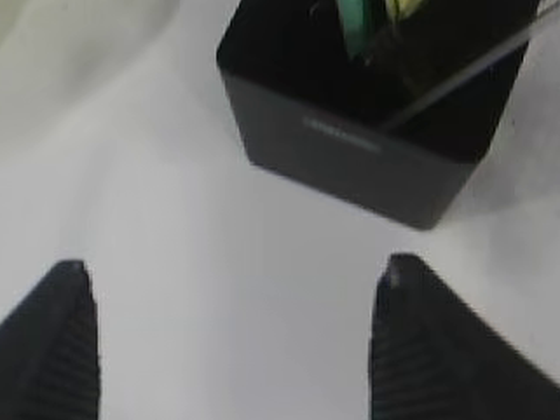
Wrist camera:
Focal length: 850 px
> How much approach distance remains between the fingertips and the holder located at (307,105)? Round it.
around 4 inches
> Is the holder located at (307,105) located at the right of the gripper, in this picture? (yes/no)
yes
